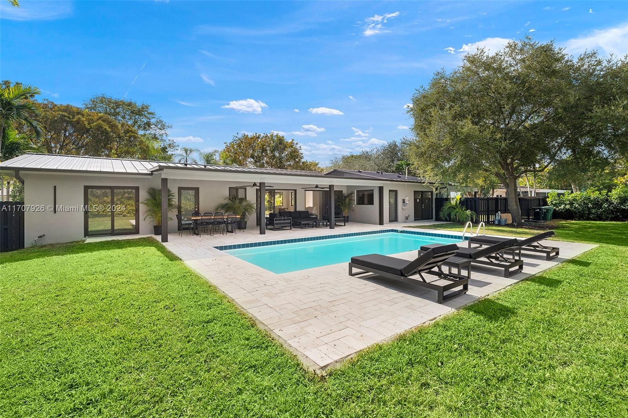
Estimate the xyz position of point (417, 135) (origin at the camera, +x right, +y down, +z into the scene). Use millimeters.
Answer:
(5386, -3826, 16094)

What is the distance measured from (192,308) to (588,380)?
4.39 metres

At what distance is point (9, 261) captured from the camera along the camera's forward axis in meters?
7.47

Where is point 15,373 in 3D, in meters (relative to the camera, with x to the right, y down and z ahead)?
(-2.67, 1.47, 2.75)

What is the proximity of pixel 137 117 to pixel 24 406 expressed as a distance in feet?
104

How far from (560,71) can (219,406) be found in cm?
1638

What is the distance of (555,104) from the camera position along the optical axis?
12.4 metres

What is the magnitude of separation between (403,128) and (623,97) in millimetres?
8672

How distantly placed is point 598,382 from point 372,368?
1.90 m

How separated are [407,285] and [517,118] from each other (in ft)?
40.1

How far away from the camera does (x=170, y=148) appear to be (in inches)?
1228

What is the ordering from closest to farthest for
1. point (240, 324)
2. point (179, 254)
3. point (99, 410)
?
point (99, 410)
point (240, 324)
point (179, 254)

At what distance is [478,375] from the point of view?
2.70 metres

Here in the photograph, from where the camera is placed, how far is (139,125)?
2908 centimetres

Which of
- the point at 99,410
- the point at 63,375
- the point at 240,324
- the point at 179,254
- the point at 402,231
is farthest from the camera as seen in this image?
the point at 402,231

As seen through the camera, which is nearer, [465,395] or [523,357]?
[465,395]

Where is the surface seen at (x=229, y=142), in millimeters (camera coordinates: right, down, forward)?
(-8766, -6935, 31906)

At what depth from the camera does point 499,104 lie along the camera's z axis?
1343 centimetres

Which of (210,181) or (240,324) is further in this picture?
(210,181)

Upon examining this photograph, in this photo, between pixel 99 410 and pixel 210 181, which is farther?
pixel 210 181

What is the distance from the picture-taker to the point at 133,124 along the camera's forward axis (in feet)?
94.0

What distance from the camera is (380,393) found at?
8.12 feet

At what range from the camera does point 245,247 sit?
10.8m
